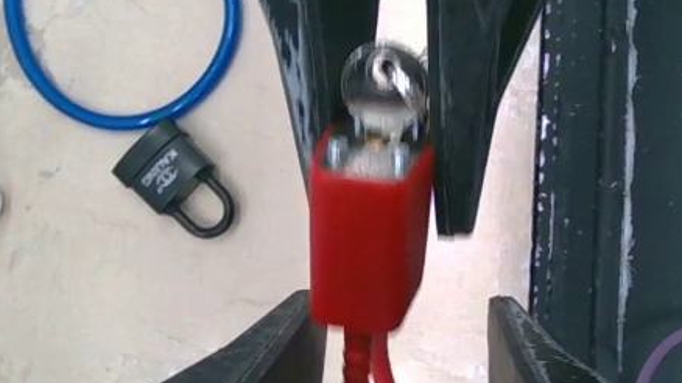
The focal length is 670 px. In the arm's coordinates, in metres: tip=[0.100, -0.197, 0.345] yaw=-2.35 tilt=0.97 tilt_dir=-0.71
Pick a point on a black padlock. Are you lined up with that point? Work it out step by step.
Black padlock: at (165, 167)
Going straight down, the gripper lands at: (404, 307)
Gap right in the picture ≈ -0.214 m
Gap up in the picture ≈ 0.085 m
Picture right, in the arm's axes = (cos(yaw), sin(yaw)) = (cos(-2.35), sin(-2.35)) = (-0.703, -0.711)
Picture up, in the arm's axes = (-sin(yaw), cos(yaw)) = (0.711, -0.703)
Move = gap right × picture right + gap up × picture up = -0.214 × (-0.703, -0.711) + 0.085 × (0.711, -0.703) = (0.211, 0.092) m
New position = tip + move = (0.100, -0.197) + (0.211, 0.092) = (0.311, -0.105) m
Length of the move = √(0.211² + 0.092²) = 0.230 m
Lined up (within 0.02 m)? 0.230 ≥ 0.02, so no
